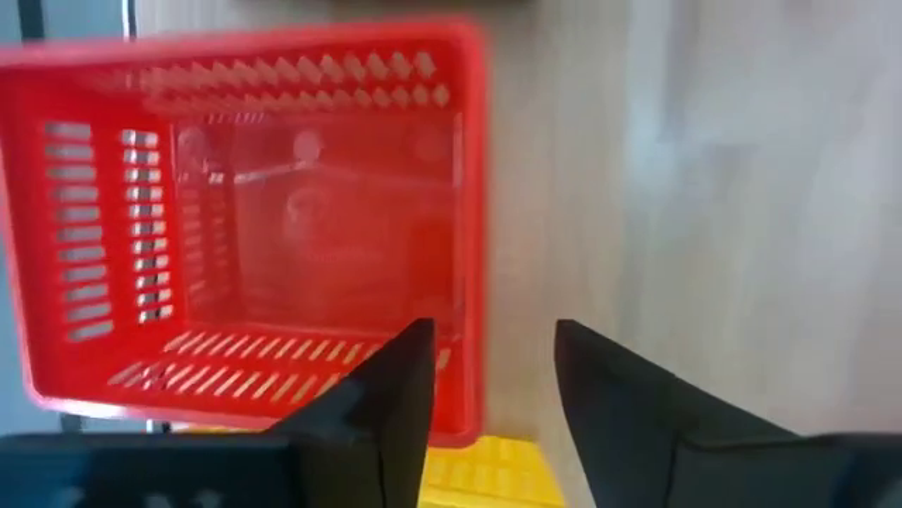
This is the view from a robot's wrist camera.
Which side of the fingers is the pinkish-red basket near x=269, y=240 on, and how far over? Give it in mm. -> Approximately 114 millimetres left.
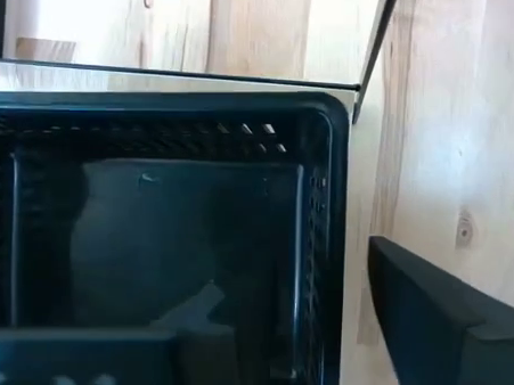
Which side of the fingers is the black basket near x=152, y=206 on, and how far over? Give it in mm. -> Approximately 86 millimetres left.
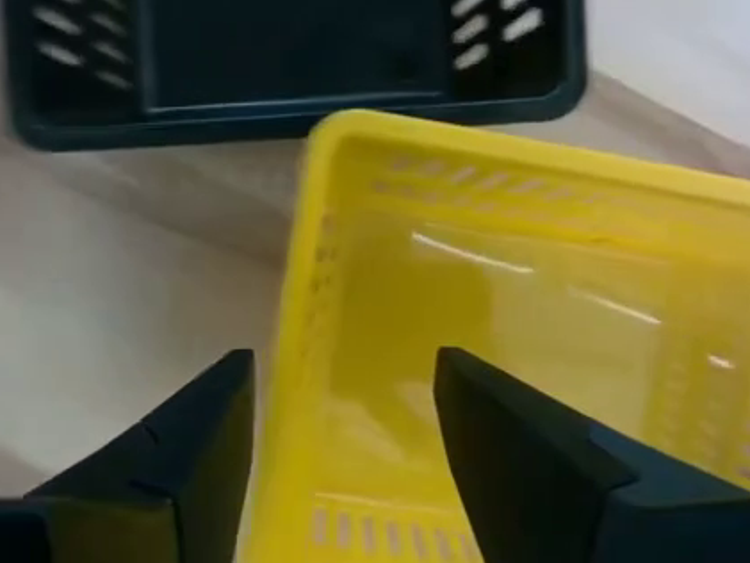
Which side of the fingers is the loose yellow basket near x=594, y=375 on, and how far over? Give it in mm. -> Approximately 79 millimetres right.
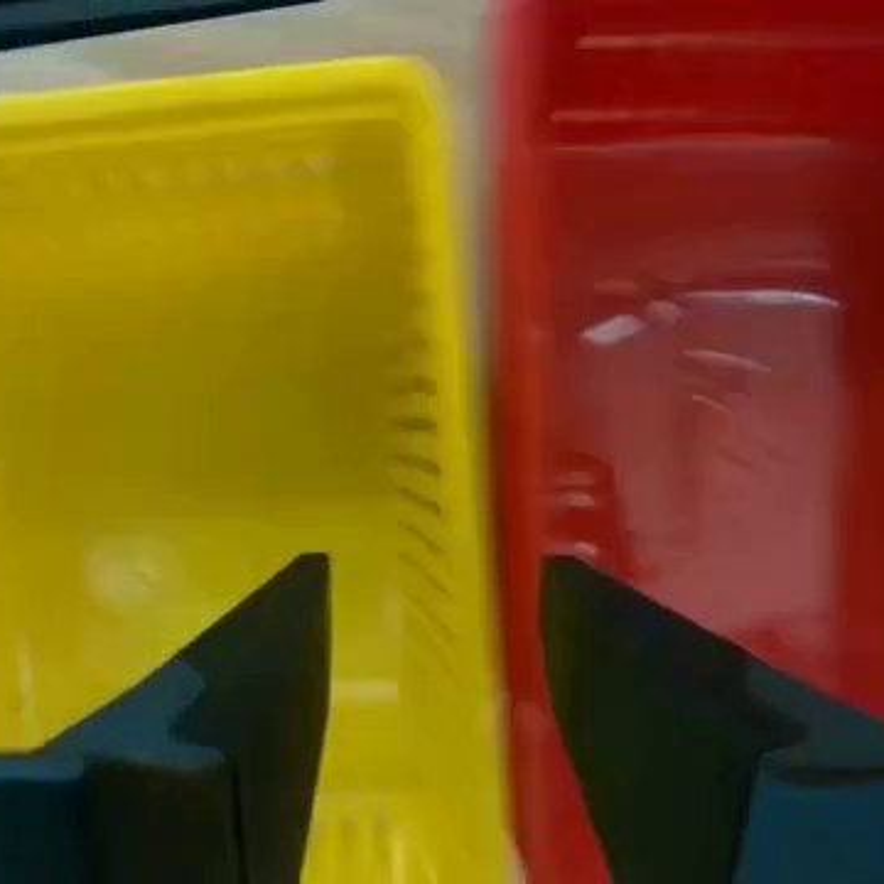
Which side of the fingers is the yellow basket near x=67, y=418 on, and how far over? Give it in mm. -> Approximately 96 millimetres left.
